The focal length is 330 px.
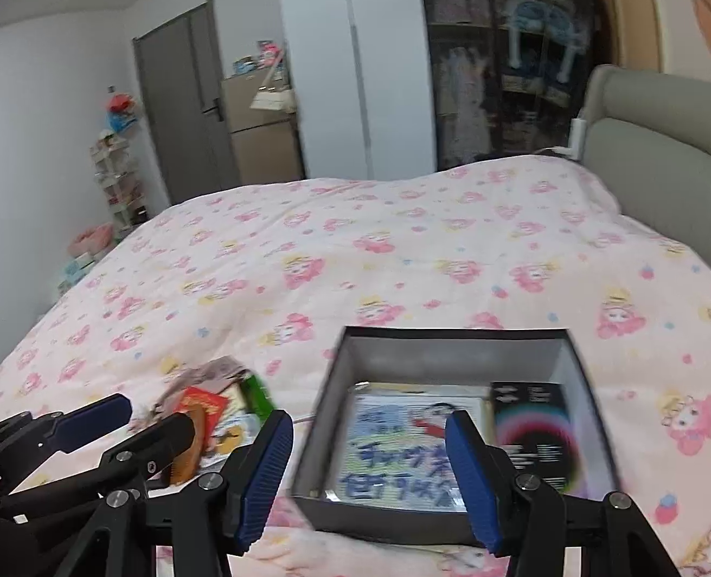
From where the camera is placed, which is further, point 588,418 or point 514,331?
point 514,331

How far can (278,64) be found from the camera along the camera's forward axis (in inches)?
65.51

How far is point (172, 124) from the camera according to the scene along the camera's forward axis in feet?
7.544

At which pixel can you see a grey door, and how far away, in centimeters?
(183, 95), 214.5 centimeters

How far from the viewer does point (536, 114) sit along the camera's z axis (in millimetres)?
1562

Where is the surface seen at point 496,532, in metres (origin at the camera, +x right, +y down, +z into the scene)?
(0.033, 0.056, 0.058)

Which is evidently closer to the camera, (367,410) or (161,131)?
(367,410)

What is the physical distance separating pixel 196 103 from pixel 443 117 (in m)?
1.914

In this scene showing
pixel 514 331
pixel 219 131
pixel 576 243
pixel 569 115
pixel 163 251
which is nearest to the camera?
pixel 514 331

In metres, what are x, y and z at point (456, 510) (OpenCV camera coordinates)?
(0.097, 0.211, 0.260)

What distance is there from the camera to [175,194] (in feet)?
8.719

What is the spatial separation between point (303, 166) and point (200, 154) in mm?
1109

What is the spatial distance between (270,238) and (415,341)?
601 millimetres

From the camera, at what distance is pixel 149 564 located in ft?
0.170

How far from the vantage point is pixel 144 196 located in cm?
238.1

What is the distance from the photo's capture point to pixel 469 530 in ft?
0.713

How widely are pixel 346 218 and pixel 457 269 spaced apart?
0.374m

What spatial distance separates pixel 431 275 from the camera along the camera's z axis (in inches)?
25.57
